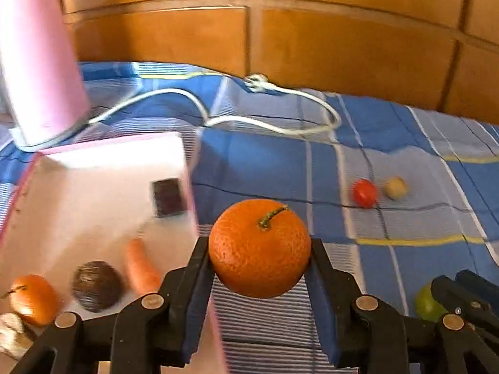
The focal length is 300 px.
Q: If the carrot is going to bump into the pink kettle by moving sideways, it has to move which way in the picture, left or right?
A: left
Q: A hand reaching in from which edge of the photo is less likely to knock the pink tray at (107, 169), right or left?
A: right
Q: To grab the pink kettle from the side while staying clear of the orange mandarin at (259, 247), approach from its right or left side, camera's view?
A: left
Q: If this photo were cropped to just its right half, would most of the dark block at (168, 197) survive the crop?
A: no
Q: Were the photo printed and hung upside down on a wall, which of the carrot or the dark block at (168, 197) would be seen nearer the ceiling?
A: the carrot
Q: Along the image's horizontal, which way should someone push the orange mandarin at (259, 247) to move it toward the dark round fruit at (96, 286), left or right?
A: left
